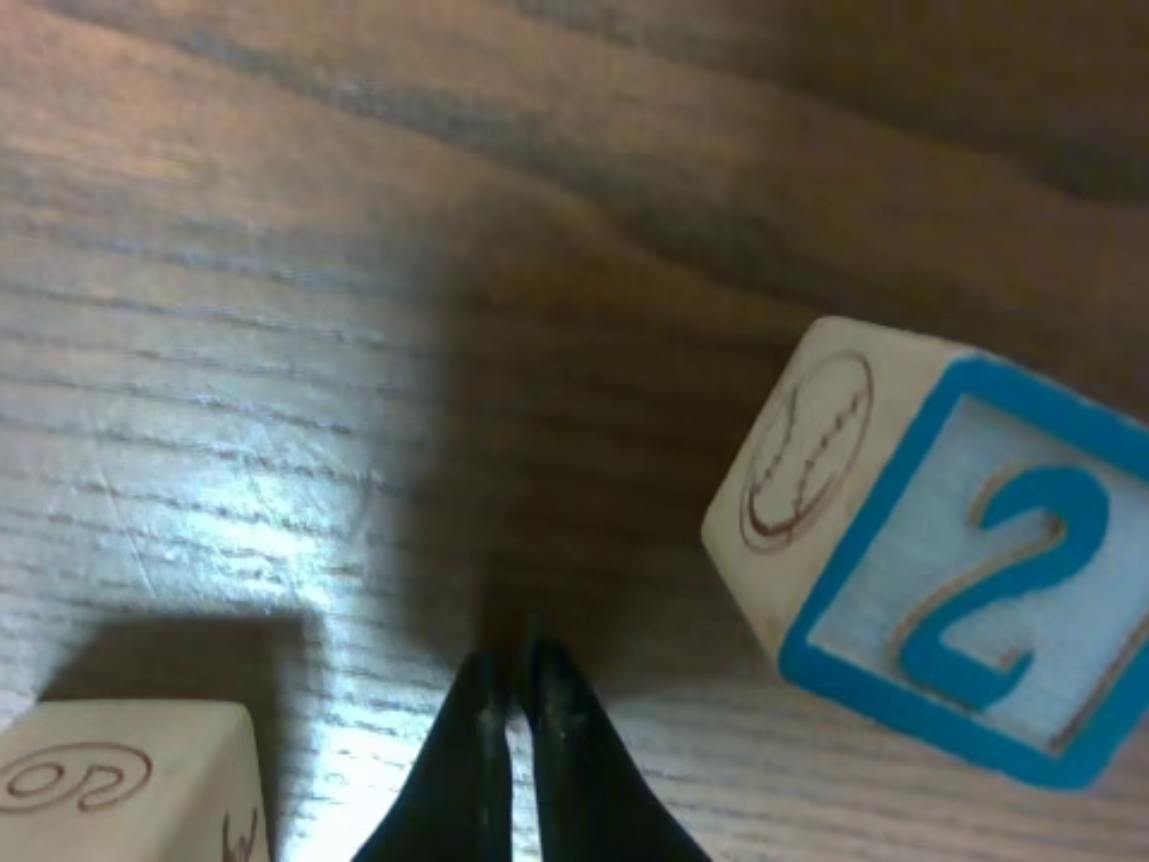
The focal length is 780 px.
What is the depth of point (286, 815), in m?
0.103
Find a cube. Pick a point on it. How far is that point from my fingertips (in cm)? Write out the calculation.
Where the fingertips would meet: pixel (493, 713), depth ≈ 9.5 cm
Cube: pixel (985, 551), depth ≈ 6.0 cm
Forward = object depth - fingertip depth = 6.0 - 9.5 = -3.5 cm
Right of the fingertips ≈ 3.8 cm
Down from the fingertips ≈ -2.5 cm
Straight-line distance = √(forward² + right² + down²) = √((-3.5)² + 3.8² + (-2.5)²) = 5.7 cm
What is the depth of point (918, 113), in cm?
8.1
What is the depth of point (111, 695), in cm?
10.0
